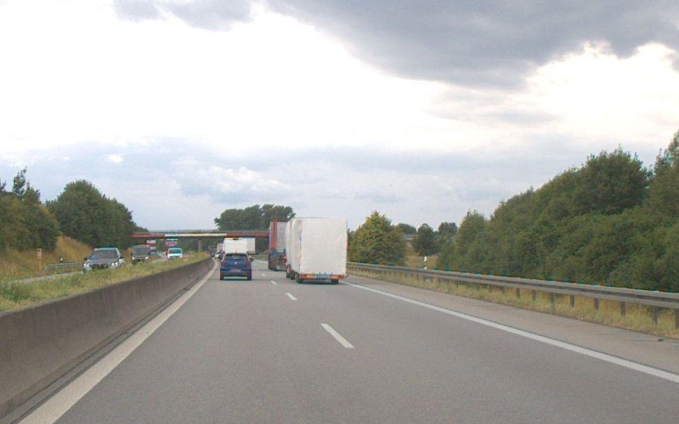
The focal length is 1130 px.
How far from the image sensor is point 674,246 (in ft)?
231

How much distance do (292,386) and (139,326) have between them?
10.2m

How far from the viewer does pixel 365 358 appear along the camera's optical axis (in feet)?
52.9

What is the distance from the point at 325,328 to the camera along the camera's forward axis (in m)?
22.5

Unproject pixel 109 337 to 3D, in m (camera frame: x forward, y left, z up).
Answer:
(18.05, 3.73, -1.93)

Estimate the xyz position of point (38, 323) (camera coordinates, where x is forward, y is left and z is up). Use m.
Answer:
(13.04, 3.54, -1.25)

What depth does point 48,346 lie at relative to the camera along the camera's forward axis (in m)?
13.5

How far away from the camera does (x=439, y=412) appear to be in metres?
10.9

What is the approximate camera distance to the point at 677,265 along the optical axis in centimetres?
6433

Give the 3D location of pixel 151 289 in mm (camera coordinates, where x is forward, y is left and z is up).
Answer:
(28977, 4889, -1925)

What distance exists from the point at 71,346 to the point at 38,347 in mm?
1900

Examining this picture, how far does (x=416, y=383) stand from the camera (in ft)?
42.8

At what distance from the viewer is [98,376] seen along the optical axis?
43.7 ft

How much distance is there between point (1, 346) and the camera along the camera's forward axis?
10966mm

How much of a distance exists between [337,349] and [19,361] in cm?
674
